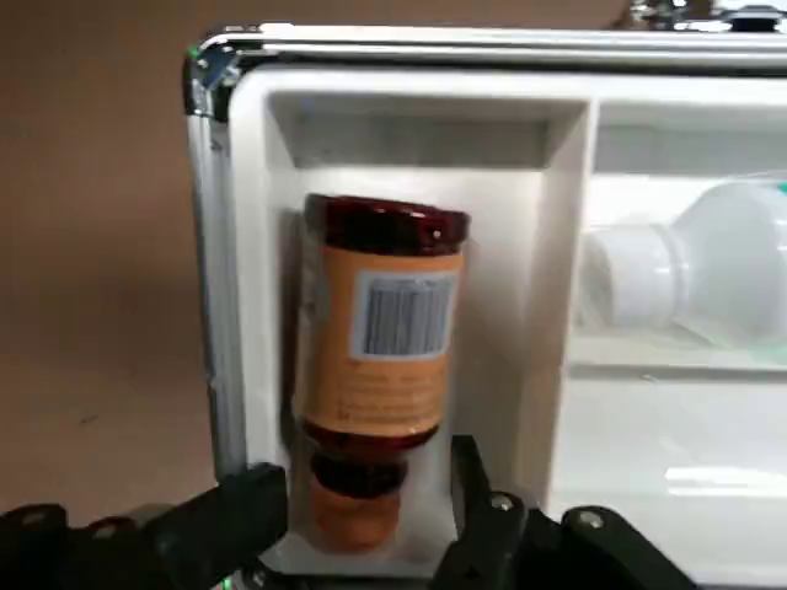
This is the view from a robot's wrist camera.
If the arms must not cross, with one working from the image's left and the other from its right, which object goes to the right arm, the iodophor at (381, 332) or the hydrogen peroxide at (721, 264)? the hydrogen peroxide
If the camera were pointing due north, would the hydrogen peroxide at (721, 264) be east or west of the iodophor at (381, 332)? east
